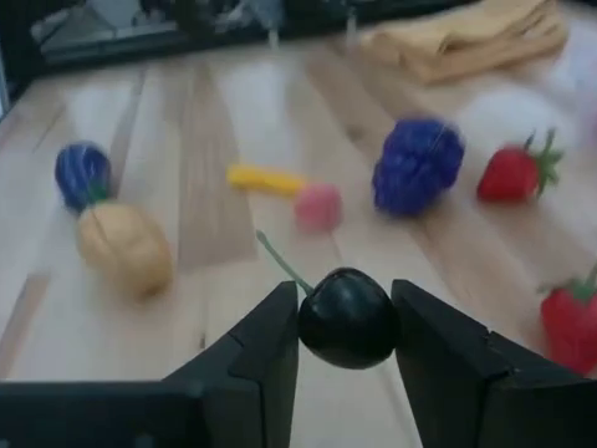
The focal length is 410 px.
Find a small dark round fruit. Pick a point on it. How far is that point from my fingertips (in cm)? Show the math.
Where the fingertips would meet: pixel (345, 296), depth ≈ 10.9 cm
Small dark round fruit: pixel (347, 311), depth ≈ 9.2 cm
Ahead = object depth - fingertip depth = 9.2 - 10.9 = -1.7 cm
Right of the fingertips ≈ -0.1 cm
Down from the fingertips ≈ 0.1 cm
Total distance = √(ahead² + right² + down²) = √((-1.7)² + (-0.1)² + 0.1²) = 1.7 cm
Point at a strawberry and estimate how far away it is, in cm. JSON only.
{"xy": [591, 312], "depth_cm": 15.4}
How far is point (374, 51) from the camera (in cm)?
44.6
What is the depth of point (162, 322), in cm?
20.1
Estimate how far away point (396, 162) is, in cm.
23.5
